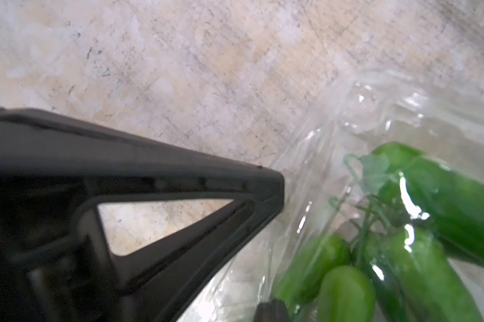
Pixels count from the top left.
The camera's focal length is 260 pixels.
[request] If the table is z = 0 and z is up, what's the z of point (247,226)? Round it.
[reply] 2 inches
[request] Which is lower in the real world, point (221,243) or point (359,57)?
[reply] point (359,57)
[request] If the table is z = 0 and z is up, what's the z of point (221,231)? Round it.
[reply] 2 inches
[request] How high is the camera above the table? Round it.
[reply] 6 inches
